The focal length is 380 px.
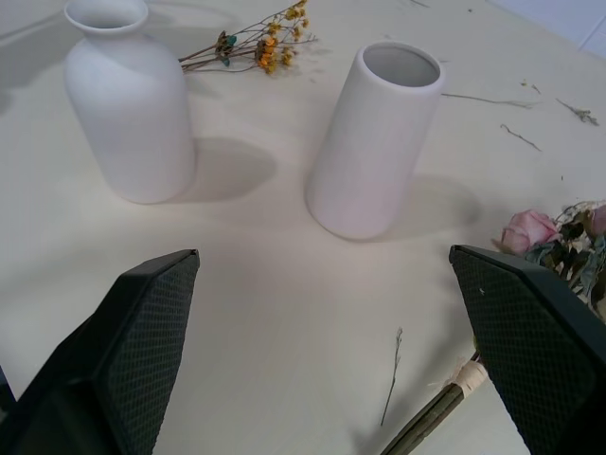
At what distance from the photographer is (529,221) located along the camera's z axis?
28.9 centimetres

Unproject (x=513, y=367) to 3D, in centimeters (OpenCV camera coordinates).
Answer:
(4.3, 2.8, 7.4)

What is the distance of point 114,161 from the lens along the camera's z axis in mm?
285

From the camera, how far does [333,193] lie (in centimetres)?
30.5

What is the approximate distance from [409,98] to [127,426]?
223 mm

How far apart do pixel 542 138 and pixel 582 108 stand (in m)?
0.109

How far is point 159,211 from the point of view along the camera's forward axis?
12.49 inches

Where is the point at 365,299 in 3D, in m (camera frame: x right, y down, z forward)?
(0.052, 0.057, 0.292)

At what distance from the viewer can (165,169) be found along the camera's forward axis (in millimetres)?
298

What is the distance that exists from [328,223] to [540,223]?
6.51 inches

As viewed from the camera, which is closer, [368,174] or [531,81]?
[368,174]

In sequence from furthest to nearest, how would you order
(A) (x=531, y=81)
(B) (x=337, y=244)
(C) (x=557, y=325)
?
(A) (x=531, y=81)
(B) (x=337, y=244)
(C) (x=557, y=325)

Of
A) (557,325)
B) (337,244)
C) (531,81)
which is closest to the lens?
(557,325)

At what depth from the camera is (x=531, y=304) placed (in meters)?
0.069

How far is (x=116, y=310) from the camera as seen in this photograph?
6.6 cm

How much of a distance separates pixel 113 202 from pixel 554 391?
12.85 inches

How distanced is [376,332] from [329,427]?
74 mm

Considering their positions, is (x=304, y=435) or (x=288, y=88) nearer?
(x=304, y=435)

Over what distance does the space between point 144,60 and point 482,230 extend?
309 mm

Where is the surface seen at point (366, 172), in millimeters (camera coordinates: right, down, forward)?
(51, -39, 274)

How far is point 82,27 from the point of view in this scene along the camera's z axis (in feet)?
0.704

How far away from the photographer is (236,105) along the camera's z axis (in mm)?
401

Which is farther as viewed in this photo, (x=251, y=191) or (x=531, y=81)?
(x=531, y=81)
